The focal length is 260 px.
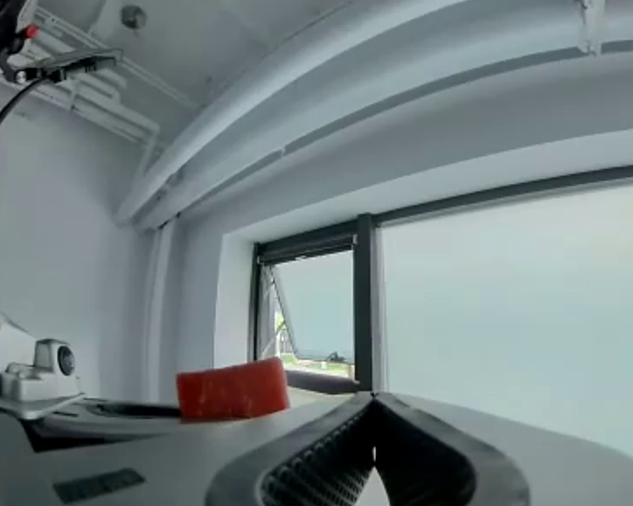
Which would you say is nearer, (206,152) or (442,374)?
(442,374)

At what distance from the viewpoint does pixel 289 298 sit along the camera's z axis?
73.79 inches

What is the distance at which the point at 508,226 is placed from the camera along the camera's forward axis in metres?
0.926

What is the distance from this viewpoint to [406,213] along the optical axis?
1.209 meters

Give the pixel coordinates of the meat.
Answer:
(232, 388)

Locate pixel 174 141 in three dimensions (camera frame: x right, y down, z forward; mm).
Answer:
(-711, -540, 1218)

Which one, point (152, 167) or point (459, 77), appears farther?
point (152, 167)

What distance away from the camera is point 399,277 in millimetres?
1235

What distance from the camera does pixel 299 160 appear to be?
1.305 meters

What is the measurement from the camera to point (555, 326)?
726 millimetres

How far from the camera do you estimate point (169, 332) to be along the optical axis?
2.007 m

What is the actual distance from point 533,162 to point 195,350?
215.0 centimetres

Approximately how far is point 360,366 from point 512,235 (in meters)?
0.918

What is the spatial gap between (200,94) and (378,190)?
216.9 cm

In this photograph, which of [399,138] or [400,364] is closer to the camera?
[399,138]

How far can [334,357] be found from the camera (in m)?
1.633

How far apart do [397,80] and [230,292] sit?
150.4 cm

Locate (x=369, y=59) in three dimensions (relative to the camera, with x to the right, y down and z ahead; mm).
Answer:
(146, -627, 732)
